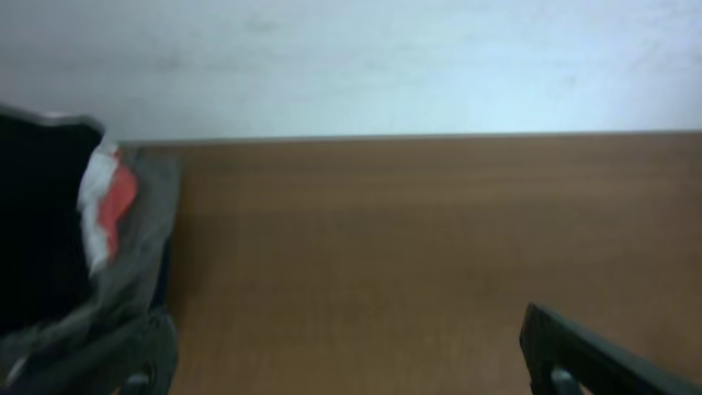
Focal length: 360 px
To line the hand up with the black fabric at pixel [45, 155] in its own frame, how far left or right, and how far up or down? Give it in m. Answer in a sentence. To center the black fabric at pixel [45, 155] on the tool axis, the gripper moves 0.250 metres left and 0.023 metres down.
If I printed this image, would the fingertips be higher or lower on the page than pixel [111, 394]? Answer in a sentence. In the image, the fingertips appear higher than pixel [111, 394].
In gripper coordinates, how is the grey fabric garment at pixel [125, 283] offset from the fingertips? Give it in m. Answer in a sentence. In the gripper's frame, the offset from the fingertips to the grey fabric garment at pixel [125, 283] is 0.189 metres left, 0.122 metres down and 0.162 metres forward.
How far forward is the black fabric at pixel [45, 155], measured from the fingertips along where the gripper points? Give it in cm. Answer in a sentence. Only counting the approach direction, the black fabric at pixel [45, 155] is forward of the fingertip plane by 20.3 centimetres.
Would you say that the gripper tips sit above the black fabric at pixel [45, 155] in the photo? No.
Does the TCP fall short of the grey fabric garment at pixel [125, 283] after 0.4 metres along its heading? no
